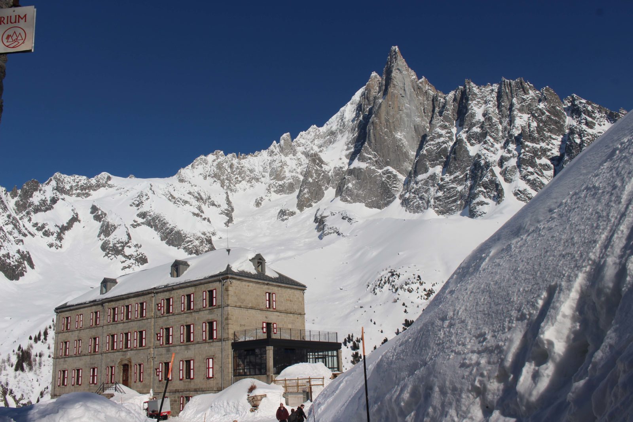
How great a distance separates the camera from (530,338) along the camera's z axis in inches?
338

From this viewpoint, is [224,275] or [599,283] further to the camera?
[224,275]

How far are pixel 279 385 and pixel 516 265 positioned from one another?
1048 inches

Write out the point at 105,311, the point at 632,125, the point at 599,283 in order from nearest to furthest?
the point at 599,283, the point at 632,125, the point at 105,311

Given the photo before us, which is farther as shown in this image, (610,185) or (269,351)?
(269,351)

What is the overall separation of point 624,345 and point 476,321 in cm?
353

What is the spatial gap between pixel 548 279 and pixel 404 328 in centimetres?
6460

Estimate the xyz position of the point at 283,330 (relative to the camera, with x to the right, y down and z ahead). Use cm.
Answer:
(-250, 919, 4325)

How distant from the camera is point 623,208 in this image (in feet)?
29.2

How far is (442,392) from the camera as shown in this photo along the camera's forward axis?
959 centimetres

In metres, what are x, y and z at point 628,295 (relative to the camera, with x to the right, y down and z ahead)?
(4.06, 1.10, 7.34)

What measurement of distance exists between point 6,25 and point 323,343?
35658mm

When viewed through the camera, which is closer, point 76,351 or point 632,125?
point 632,125

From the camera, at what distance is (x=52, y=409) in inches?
729

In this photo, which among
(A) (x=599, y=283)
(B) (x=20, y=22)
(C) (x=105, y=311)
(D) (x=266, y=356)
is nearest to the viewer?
(A) (x=599, y=283)

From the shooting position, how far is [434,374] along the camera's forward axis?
10039mm

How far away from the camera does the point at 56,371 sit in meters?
53.2

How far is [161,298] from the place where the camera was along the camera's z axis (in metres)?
45.3

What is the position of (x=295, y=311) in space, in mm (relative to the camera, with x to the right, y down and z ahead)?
(-1679, 8122, 45594)

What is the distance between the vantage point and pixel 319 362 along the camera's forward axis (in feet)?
128

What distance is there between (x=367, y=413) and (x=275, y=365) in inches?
1134

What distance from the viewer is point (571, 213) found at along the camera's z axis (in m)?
10.4

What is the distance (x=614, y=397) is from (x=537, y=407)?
164 cm
